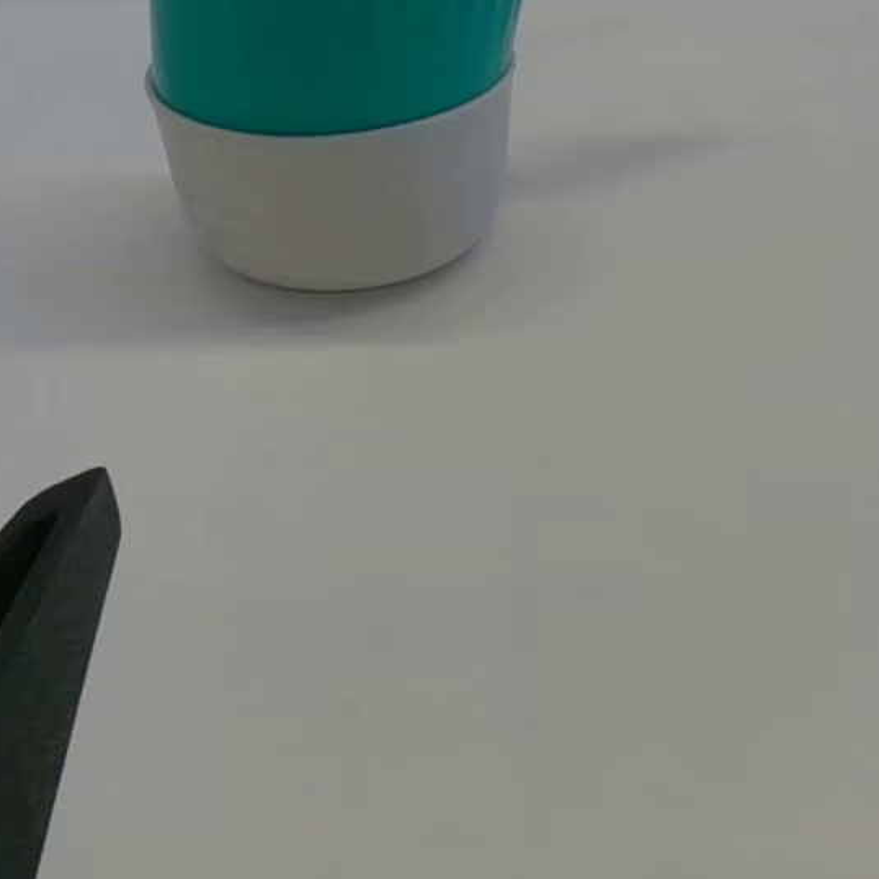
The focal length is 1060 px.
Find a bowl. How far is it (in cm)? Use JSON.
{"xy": [330, 198], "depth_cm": 31.2}
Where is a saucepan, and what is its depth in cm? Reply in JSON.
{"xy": [334, 35], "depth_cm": 27.7}
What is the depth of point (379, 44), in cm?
28.1
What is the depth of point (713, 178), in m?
0.389
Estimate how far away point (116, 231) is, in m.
0.381
